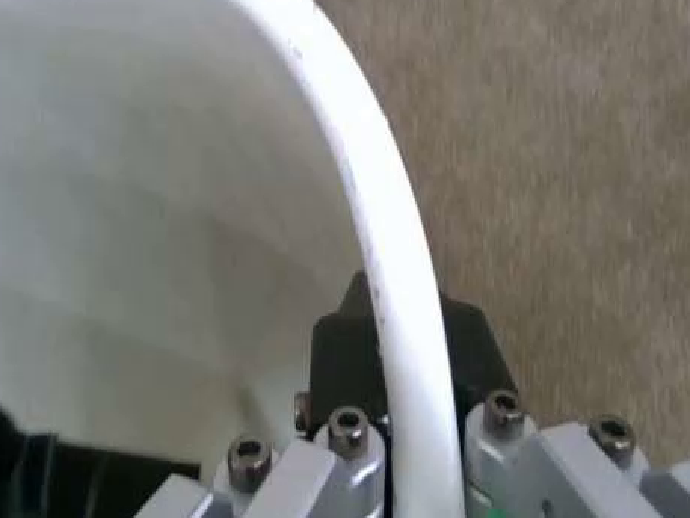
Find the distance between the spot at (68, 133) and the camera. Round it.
Estimated at 18 cm.
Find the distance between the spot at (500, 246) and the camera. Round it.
Estimated at 34 cm.
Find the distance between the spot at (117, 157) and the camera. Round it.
Estimated at 19 cm.
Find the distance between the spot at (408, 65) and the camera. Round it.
Estimated at 41 cm.
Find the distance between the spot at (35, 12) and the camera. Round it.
Estimated at 15 cm.
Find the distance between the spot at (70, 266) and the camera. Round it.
Estimated at 21 cm.
